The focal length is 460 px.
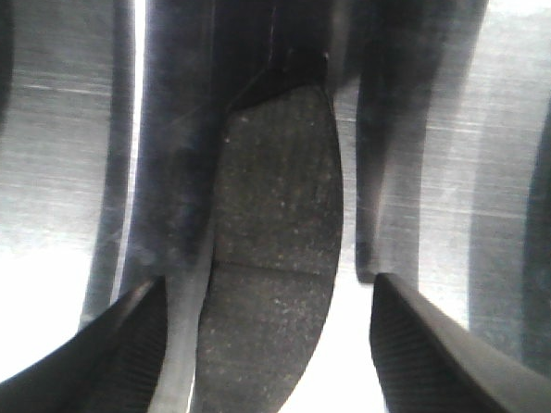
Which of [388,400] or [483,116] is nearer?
[388,400]

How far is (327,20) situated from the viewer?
130mm

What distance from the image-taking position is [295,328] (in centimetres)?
12.3

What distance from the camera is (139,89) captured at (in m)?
0.136

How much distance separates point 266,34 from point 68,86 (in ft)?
0.203

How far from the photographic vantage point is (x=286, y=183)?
4.51 inches

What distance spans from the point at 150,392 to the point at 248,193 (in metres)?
0.051

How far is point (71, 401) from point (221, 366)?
6.6 centimetres

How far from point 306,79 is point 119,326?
8.5 cm

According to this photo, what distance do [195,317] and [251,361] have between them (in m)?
0.031

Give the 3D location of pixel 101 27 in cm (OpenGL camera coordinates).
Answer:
(-5.1, 5.2, -13.2)

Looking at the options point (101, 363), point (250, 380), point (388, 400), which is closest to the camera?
point (101, 363)

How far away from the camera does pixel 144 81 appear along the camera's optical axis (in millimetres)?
136

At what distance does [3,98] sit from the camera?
0.137 metres

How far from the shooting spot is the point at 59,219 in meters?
0.147

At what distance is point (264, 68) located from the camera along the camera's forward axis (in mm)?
132

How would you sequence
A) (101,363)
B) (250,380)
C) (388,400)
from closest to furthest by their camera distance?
(101,363) < (388,400) < (250,380)

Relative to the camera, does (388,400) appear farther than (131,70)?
No

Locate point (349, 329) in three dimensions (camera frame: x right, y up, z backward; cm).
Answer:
(2.4, -4.0, -15.2)

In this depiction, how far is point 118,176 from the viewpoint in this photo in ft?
0.469

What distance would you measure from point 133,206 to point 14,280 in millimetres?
48

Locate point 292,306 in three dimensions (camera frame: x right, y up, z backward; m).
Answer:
(0.004, -0.026, -0.121)

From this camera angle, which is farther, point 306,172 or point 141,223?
point 141,223
